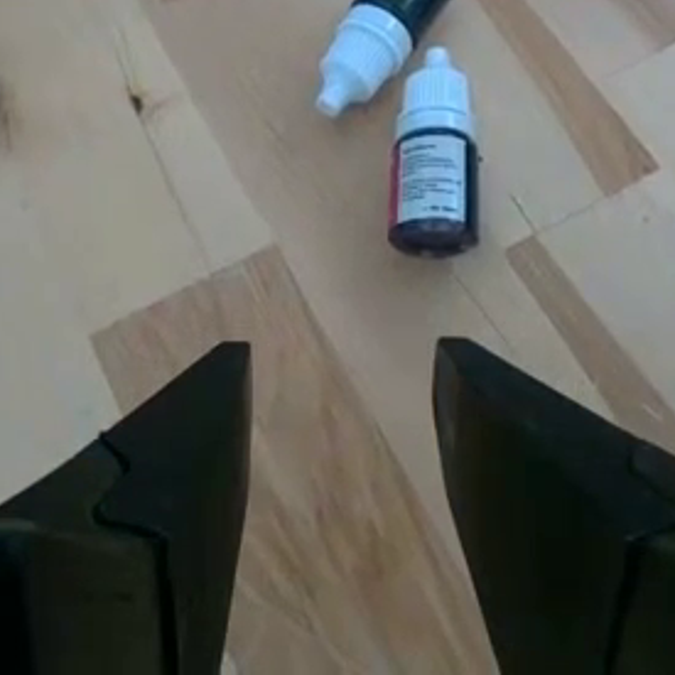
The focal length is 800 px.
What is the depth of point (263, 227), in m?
0.18
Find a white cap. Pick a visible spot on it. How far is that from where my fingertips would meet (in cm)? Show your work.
Where the fingertips would meet: pixel (349, 380), depth ~ 11.0 cm
White cap: pixel (371, 47), depth ~ 18.1 cm
Ahead = object depth - fingertip depth = 18.1 - 11.0 = 7.1 cm
Right of the fingertips ~ 1.2 cm
Down from the fingertips ~ -6.3 cm
Total distance = sqrt(ahead**2 + right**2 + down**2) = sqrt(7.1**2 + 1.2**2 + (-6.3)**2) = 9.6 cm
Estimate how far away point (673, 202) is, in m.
0.18
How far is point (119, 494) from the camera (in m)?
0.06
